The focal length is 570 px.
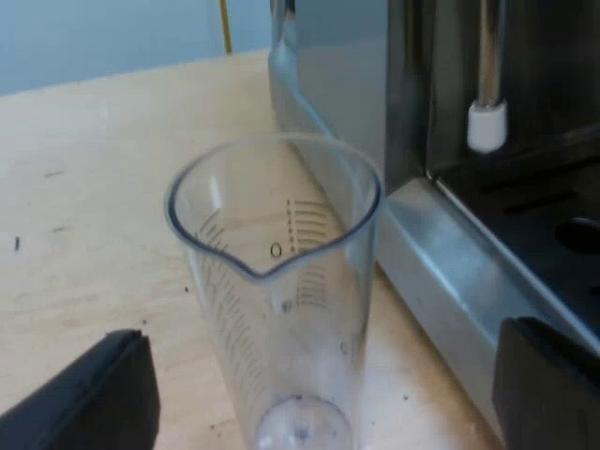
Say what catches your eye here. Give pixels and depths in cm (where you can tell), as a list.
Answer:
- espresso machine [441,273]: 20.0 cm
- measuring glass [274,309]

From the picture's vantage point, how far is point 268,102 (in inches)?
16.64

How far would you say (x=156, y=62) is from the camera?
3.011 ft

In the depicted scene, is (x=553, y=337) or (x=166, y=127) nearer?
(x=553, y=337)

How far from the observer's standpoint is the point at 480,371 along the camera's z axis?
0.613 ft

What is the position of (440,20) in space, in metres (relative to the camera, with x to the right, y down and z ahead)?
(0.047, -0.077, 0.201)

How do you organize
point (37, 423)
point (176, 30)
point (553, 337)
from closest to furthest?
1. point (37, 423)
2. point (553, 337)
3. point (176, 30)

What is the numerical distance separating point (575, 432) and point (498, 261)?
0.372 ft

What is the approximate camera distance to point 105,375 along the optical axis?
0.095 metres

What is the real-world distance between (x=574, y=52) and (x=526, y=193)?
6.0 cm

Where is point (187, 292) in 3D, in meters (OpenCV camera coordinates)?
(-0.057, 0.025, 0.270)

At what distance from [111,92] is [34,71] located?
0.509 m

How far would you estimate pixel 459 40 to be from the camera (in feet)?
0.676

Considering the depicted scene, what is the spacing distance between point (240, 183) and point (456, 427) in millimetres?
126

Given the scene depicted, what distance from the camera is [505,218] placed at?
213 millimetres

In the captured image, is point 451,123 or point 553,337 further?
point 451,123

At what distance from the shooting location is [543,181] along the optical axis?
23.0cm

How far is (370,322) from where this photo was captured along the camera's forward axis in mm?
250
